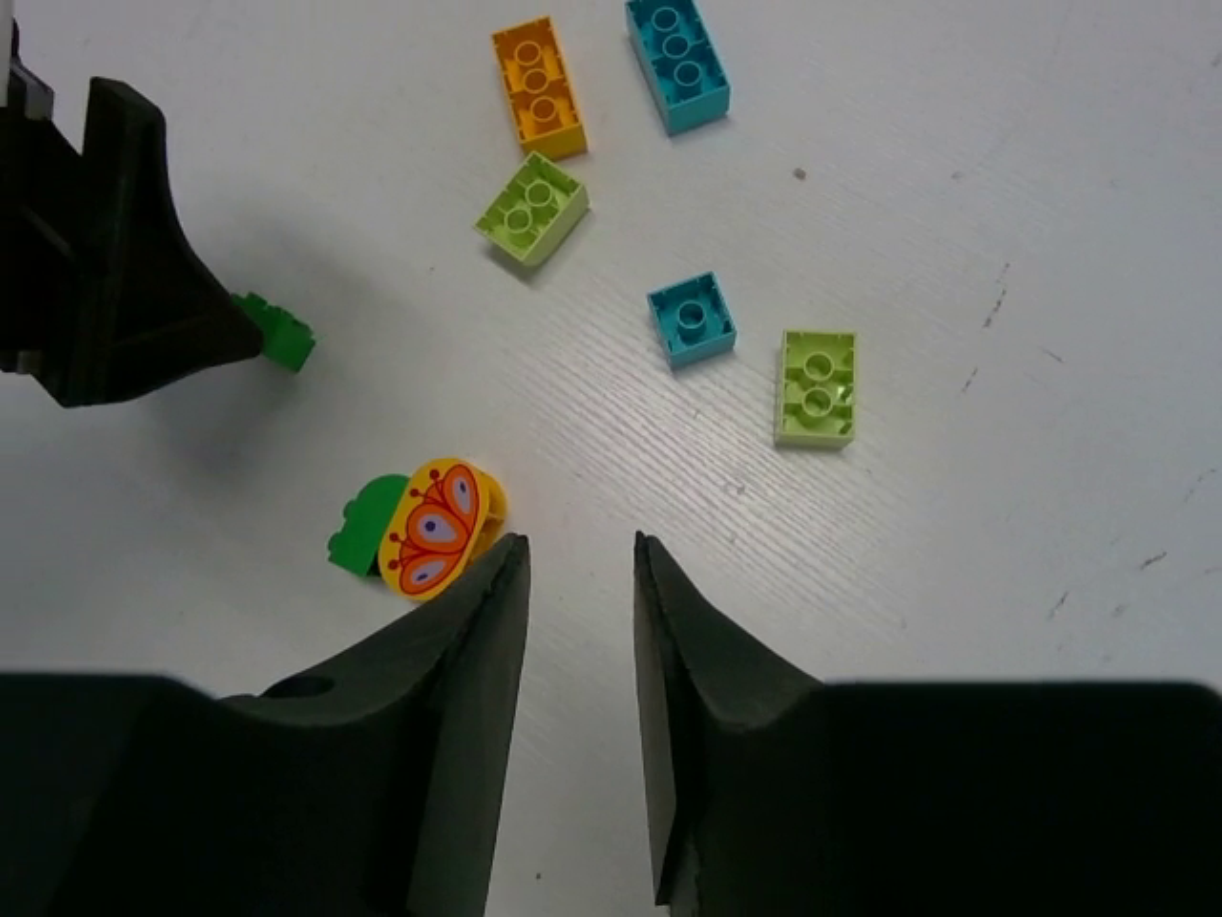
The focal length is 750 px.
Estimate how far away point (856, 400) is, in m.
0.34
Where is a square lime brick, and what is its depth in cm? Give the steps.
Pixel: (531, 209)
Edge pixels: (502, 253), (566, 173)
Size in the image = √((566 - 502)² + (253 - 173)²) = 102 px
Actual size ≈ 5.0 cm
Distance = focal length · actual size / size in the image = 750 · 5.0 / 102 = 36.8 cm
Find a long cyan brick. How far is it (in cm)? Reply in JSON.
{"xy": [678, 63], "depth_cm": 36.1}
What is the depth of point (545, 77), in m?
0.37
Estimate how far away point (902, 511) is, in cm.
33.4
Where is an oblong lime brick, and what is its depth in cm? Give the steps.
Pixel: (816, 388)
Edge pixels: (814, 447), (818, 331)
Size in the image = √((818 - 814)² + (447 - 331)²) = 116 px
Actual size ≈ 5.2 cm
Distance = focal length · actual size / size in the image = 750 · 5.2 / 116 = 33.6 cm
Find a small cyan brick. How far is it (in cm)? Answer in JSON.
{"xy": [688, 318], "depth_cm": 34.8}
